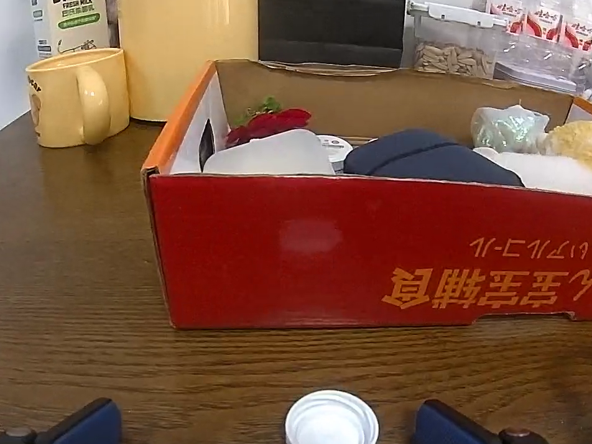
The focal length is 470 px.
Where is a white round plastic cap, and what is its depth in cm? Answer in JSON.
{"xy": [333, 430], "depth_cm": 14.5}
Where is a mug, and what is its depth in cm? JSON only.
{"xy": [78, 93], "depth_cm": 34.6}
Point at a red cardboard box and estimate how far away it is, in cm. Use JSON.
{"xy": [250, 250], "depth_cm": 16.6}
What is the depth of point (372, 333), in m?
0.193
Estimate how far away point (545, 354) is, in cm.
18.2
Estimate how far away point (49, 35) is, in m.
0.419
